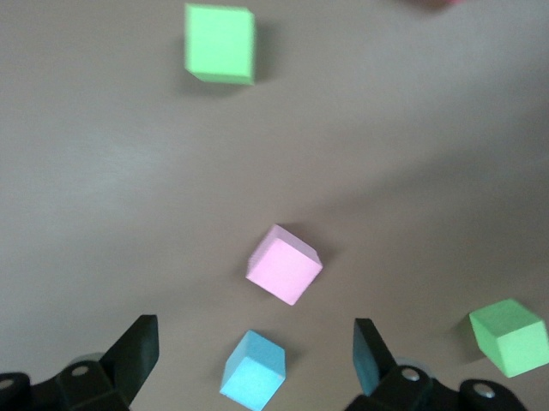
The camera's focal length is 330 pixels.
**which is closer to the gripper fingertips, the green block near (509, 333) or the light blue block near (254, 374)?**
The light blue block.

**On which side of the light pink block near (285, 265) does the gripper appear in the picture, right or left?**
Left.

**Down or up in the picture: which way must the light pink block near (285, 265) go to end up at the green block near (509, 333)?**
Down.

